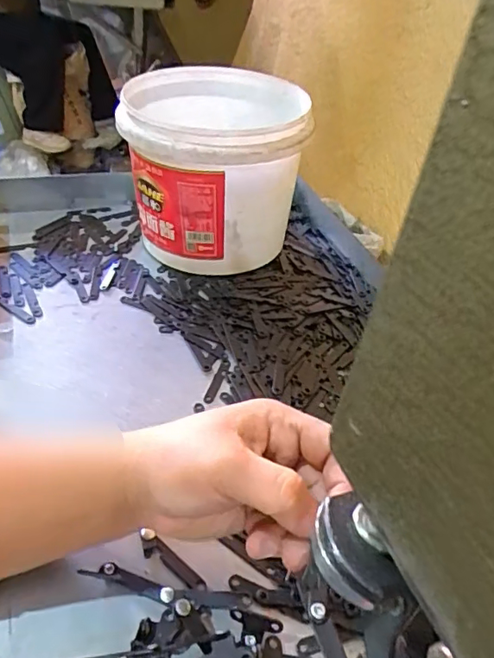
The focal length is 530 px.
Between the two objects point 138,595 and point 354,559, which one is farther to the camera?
point 138,595

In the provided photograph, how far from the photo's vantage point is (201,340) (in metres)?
0.48

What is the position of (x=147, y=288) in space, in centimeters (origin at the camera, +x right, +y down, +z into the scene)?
(-9.9, -4.0, 52.6)

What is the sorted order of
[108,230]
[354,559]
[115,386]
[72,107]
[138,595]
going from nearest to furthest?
[354,559] < [138,595] < [115,386] < [108,230] < [72,107]

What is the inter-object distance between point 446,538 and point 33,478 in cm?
24.1

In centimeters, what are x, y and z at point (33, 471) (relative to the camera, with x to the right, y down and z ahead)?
(-10.8, 7.2, 26.8)

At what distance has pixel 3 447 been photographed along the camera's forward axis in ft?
0.89

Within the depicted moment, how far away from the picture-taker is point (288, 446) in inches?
10.37

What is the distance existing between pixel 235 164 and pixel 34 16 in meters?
2.10

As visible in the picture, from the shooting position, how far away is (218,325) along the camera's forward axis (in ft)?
1.62

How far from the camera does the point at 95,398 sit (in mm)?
422

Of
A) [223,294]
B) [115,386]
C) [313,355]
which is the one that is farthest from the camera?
[223,294]

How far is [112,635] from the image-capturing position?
0.938 ft

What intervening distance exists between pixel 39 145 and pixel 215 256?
1993 millimetres

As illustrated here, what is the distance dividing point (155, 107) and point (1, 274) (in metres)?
0.24

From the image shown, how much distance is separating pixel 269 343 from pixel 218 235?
4.78 inches

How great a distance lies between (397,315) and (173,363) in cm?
38.5

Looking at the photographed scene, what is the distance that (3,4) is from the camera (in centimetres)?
207.7

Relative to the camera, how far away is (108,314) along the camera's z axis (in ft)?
1.62

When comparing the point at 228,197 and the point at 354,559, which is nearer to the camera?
the point at 354,559

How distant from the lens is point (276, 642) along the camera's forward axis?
29.0cm

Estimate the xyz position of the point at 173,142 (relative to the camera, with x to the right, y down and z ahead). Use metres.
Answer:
(-0.063, -0.160, 0.452)

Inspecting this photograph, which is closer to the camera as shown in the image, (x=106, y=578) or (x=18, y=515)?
(x=18, y=515)
